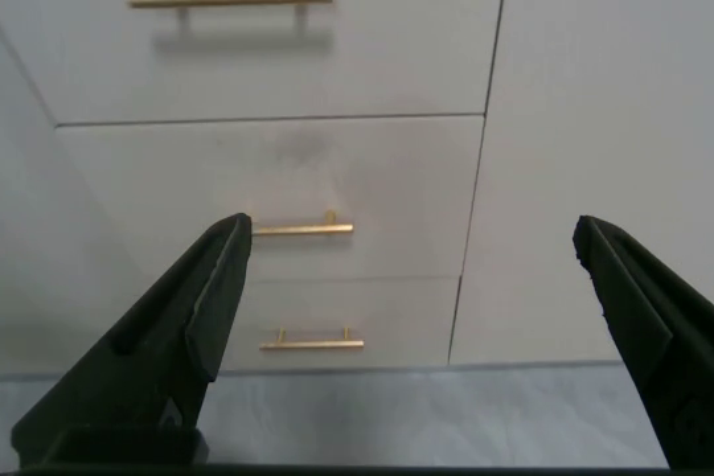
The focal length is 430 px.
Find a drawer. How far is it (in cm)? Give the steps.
Position in the image: (355, 57)
Edge pixels: (21, 61), (491, 61)
Size in the image = 491 − 21 = 470 px
Actual size ≈ 35.4 cm
Depth = focal length × actual size / size in the image = 430 × 35.4 / 470 = 32.4 cm
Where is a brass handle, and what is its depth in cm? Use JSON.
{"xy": [311, 344], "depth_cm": 62.2}
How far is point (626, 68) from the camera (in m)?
0.34
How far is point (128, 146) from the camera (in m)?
0.38
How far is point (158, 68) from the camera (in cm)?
32.7
